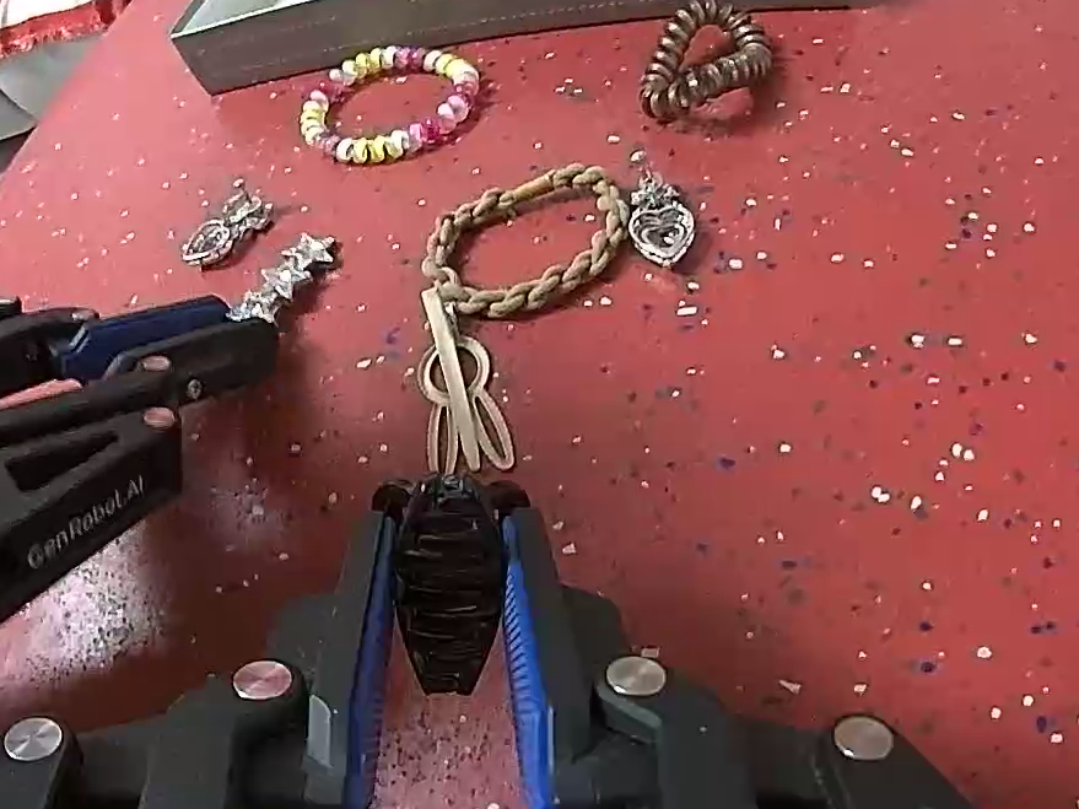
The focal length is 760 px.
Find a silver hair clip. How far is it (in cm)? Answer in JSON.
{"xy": [247, 214], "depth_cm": 26.0}
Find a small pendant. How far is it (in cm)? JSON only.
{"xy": [662, 225], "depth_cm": 20.1}
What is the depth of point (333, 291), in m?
0.233
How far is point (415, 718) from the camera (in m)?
0.151
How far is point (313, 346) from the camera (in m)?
0.222
